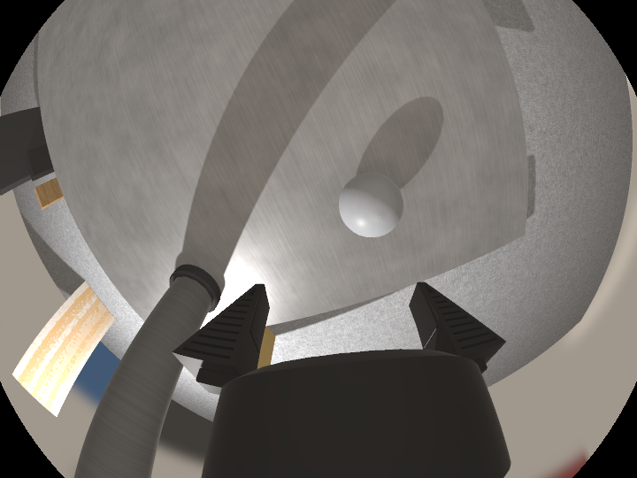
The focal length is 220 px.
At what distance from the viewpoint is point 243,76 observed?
175 mm

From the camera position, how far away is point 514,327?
1.555m

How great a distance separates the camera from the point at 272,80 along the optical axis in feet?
0.588

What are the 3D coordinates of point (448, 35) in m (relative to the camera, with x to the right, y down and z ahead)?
(0.151, -0.235, 0.138)

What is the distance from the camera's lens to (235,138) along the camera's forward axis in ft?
0.685

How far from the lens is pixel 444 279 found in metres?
1.196

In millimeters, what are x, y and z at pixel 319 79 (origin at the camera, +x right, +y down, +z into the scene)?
(1, -162, 179)

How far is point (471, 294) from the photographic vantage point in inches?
49.99

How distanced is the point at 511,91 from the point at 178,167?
0.450 meters

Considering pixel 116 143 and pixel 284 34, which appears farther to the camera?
pixel 116 143

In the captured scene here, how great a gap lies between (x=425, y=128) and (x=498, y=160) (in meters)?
0.124

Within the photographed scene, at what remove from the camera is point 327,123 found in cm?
20.2

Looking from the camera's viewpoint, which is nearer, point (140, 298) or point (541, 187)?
point (140, 298)

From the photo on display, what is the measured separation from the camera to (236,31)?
0.147 metres

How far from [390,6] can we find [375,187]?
21.8 cm

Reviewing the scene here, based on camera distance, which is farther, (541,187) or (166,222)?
(541,187)

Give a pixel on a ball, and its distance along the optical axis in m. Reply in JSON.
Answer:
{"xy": [371, 204], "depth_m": 0.179}

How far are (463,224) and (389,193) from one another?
156 millimetres
